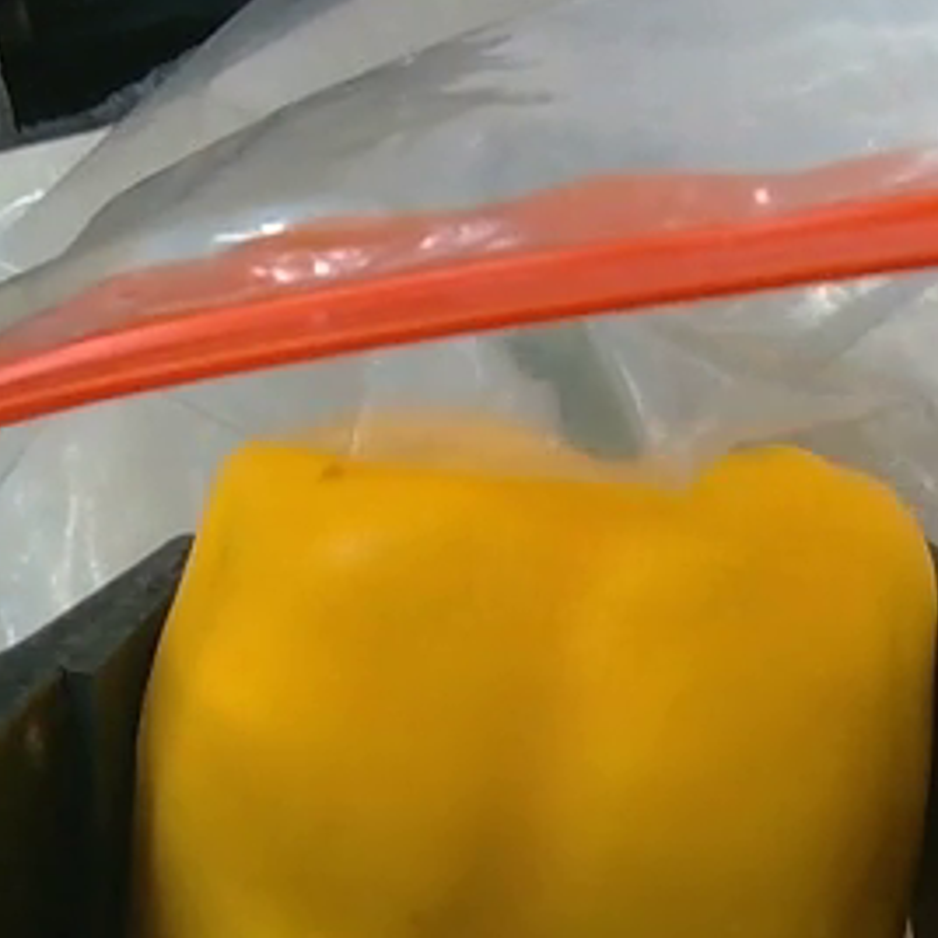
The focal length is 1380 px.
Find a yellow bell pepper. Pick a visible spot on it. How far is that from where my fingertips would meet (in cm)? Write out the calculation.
Where the fingertips would meet: pixel (544, 564), depth ≈ 15.0 cm
Yellow bell pepper: pixel (526, 820), depth ≈ 9.6 cm
Ahead = object depth - fingertip depth = 9.6 - 15.0 = -5.4 cm
Right of the fingertips ≈ -0.1 cm
Down from the fingertips ≈ 1.2 cm
Total distance = √(ahead² + right² + down²) = √((-5.4)² + (-0.1)² + 1.2²) = 5.5 cm
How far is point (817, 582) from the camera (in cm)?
10.4
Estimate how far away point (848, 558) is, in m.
0.11
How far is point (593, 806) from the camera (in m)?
0.10
